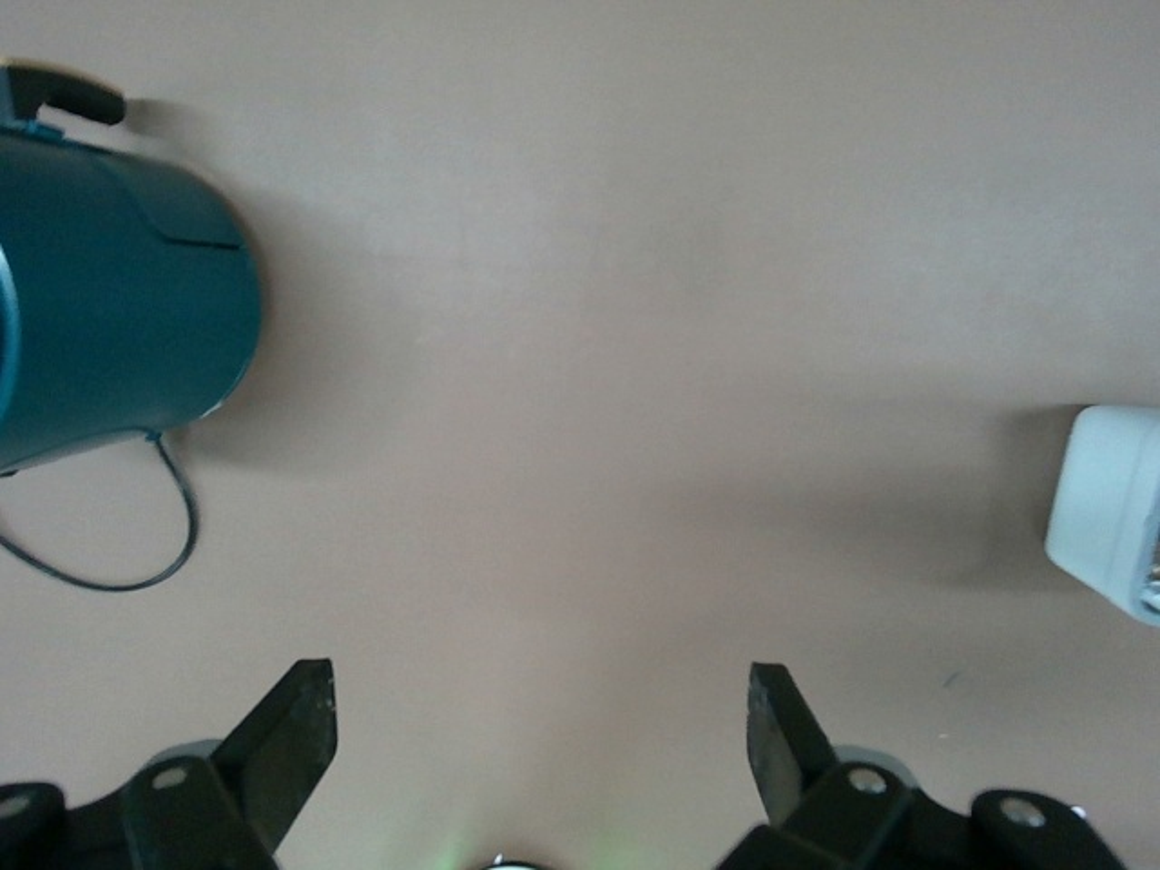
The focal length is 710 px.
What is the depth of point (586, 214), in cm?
57.4
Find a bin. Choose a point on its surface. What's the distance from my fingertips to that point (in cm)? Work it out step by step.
Where the fingertips would meet: at (541, 708), depth: about 16.4 cm
Bin: at (1108, 530), depth: about 52.3 cm
Ahead = object depth - fingertip depth = 52.3 - 16.4 = 35.9 cm
Right of the fingertips: about 40.3 cm
Down from the fingertips: about 0.3 cm
Straight-line distance = sqrt(ahead^2 + right^2 + down^2) = sqrt(35.9^2 + 40.3^2 + 0.3^2) = 54.0 cm
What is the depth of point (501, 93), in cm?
55.8
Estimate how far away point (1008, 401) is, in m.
0.59
